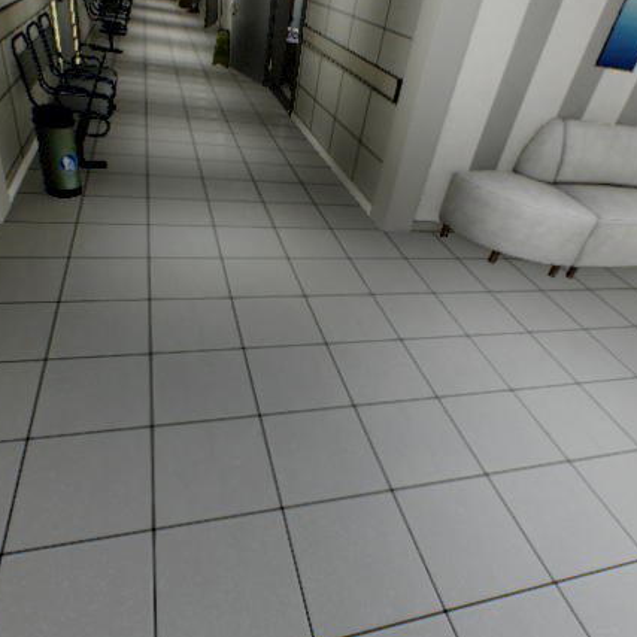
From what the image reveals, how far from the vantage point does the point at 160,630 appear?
1553mm

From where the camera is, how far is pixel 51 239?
327cm

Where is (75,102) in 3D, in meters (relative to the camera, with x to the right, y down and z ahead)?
(-2.22, -1.98, 4.30)

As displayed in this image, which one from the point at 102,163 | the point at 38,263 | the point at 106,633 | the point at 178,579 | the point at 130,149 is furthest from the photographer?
the point at 130,149

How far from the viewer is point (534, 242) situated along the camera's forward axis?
12.6 ft

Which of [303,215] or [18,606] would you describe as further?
[303,215]

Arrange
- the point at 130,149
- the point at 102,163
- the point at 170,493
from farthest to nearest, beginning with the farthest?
the point at 130,149, the point at 102,163, the point at 170,493

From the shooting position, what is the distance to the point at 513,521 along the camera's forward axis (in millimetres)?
2114

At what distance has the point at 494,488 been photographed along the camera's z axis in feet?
7.33

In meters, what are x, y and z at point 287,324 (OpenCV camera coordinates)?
(-0.20, 0.03, 2.96)

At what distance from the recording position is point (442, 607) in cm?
177

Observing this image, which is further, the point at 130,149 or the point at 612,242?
the point at 130,149

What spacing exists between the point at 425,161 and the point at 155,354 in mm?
2717

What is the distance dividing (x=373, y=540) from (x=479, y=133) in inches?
133

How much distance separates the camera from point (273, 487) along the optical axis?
6.70 feet

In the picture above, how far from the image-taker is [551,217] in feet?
12.2

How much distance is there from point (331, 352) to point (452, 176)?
2194mm

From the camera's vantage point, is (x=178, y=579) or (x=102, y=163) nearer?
(x=178, y=579)

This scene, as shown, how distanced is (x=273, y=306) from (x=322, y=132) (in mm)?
3394

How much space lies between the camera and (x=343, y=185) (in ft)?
16.5

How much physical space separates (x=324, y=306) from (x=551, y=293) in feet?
6.47

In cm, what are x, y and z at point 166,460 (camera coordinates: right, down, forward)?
(-66, 61, 205)

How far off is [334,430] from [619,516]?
4.47ft
